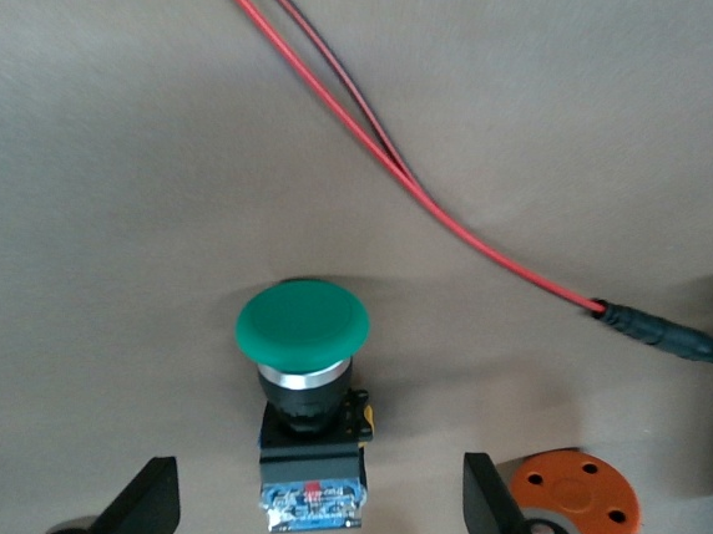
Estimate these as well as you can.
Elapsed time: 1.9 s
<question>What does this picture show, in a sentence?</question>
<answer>It shows a green-capped push-button and a red and black cable on a plain pale surface, seen from just above a gripper.</answer>
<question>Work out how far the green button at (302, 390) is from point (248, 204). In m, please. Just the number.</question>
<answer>0.058</answer>
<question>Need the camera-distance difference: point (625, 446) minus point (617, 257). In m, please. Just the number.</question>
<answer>0.038</answer>
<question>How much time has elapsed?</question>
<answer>1.9 seconds have elapsed.</answer>
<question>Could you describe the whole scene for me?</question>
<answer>A push-button with a green mushroom-shaped cap and a blue-and-clear base rests on a plain greyish-beige surface. A red and black cable ending in a black connector crosses the upper right. Dark gripper fingers poke in along the bottom edge, with a round orange part with holes near the right one.</answer>
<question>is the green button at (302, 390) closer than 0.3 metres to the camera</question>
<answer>yes</answer>
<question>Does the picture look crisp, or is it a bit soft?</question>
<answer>It looks a bit soft and slightly grainy.</answer>
